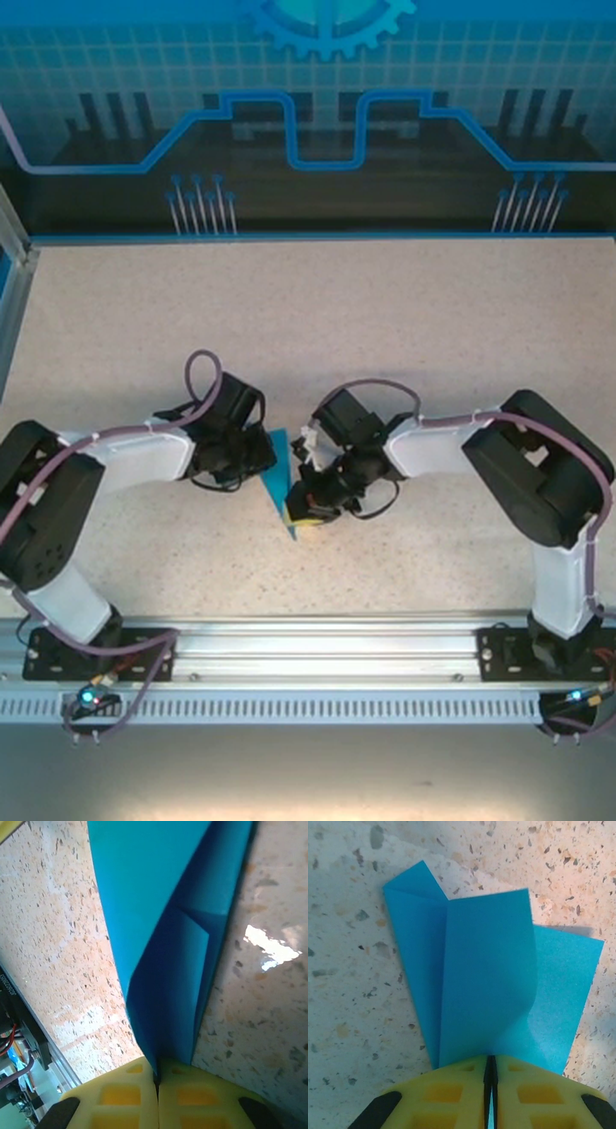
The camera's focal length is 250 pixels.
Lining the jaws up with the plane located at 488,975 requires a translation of 0.00 metres left and 0.04 metres up.
